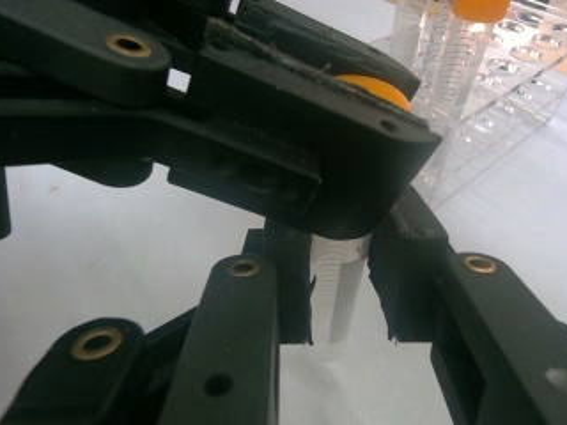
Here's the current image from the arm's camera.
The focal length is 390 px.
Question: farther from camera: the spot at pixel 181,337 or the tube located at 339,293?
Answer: I'd go with the tube located at 339,293.

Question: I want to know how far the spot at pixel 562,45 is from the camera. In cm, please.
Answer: The depth is 21.4 centimetres.

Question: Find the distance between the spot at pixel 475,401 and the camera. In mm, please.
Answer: It's 64 millimetres away.

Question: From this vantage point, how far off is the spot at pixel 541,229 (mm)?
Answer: Looks like 212 millimetres.

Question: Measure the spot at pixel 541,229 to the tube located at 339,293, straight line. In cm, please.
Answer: Around 17.4 centimetres, point to point.

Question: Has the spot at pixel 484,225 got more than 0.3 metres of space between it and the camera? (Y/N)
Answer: N

